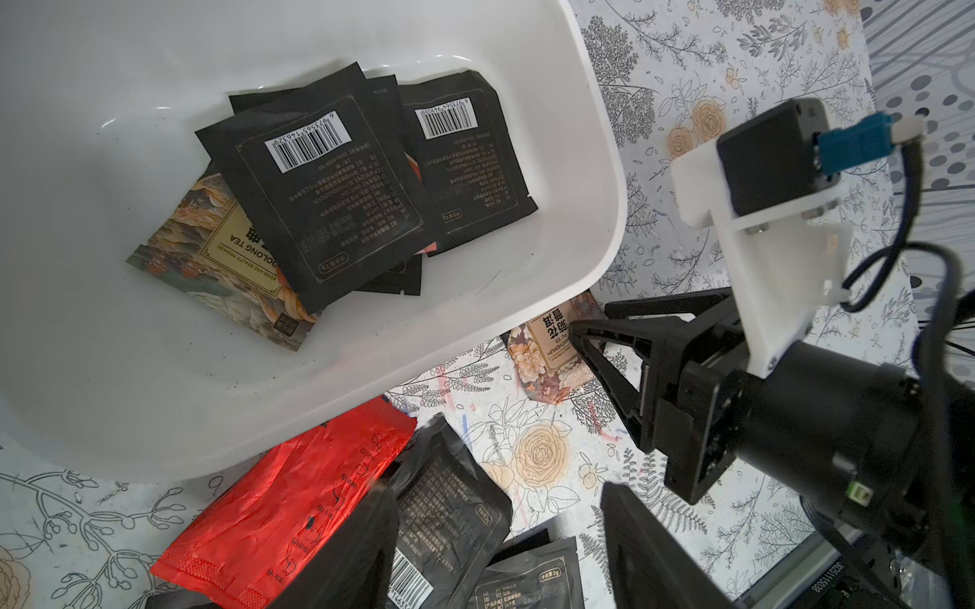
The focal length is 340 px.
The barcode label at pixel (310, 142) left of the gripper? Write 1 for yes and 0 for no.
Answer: 1
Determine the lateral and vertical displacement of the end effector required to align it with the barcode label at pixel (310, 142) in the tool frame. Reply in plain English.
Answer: The alignment correction needed for the barcode label at pixel (310, 142) in the tool frame is 9 cm to the left and 8 cm up.
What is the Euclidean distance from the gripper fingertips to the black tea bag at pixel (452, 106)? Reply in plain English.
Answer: The distance from the fingertips to the black tea bag at pixel (452, 106) is 19 cm.
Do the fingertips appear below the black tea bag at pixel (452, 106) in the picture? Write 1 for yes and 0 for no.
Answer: 1.
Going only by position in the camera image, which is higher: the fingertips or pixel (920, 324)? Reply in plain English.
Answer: Pixel (920, 324) is higher in the camera image.
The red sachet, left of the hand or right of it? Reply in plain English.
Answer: Compared with the jaws, the red sachet is off to the left.
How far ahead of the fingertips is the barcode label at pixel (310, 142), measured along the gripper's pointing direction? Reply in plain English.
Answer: Depth-wise, along the approach, the barcode label at pixel (310, 142) lies in front of the fingers by 12 cm.
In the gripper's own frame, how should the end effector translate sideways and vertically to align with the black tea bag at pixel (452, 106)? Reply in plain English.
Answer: The sideways and vertical offset from the gripper's axis to the black tea bag at pixel (452, 106) is 2 cm to the left and 10 cm up.
